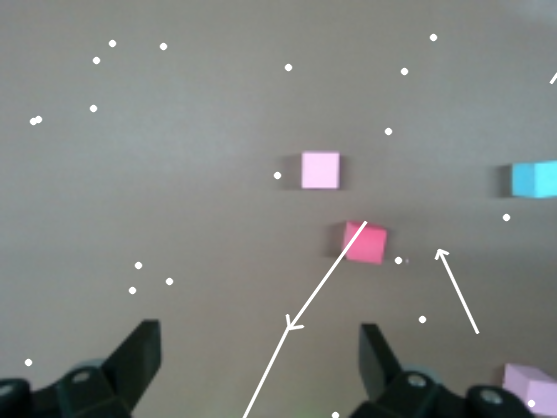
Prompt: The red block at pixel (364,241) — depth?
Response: 582 mm

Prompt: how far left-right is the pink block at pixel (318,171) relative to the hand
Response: right: 73 mm

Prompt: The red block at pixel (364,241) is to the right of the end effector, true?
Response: yes

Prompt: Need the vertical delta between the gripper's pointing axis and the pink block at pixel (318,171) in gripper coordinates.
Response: up: 96 mm

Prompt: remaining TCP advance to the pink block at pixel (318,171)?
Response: 415 mm

